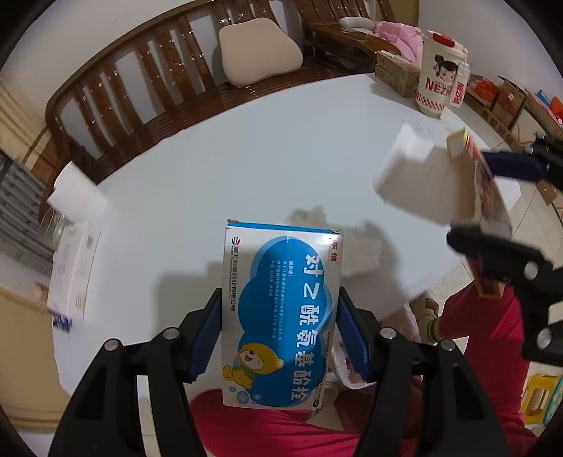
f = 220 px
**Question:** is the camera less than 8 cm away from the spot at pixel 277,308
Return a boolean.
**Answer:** false

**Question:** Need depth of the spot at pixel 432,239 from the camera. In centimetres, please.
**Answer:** 22.9 cm

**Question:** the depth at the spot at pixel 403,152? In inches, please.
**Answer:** 11.5 in

